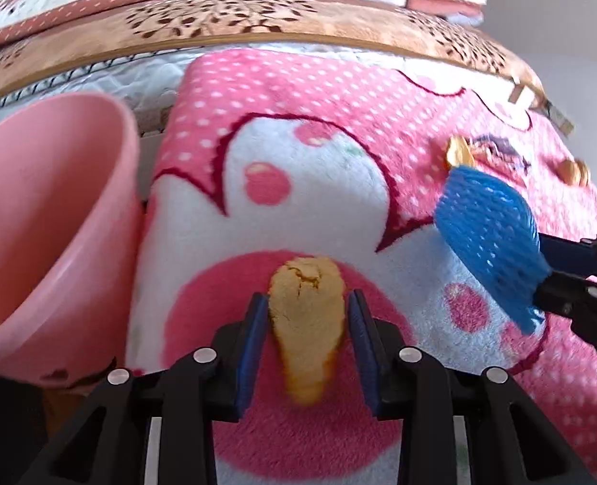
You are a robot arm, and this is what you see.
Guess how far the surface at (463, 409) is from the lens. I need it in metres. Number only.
0.064
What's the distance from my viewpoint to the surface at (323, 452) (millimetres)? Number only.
94
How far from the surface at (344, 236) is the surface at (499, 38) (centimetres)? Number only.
210.0
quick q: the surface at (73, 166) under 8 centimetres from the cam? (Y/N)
N.
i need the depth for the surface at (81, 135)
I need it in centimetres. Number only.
18.3
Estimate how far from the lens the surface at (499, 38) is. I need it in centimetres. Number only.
122.5
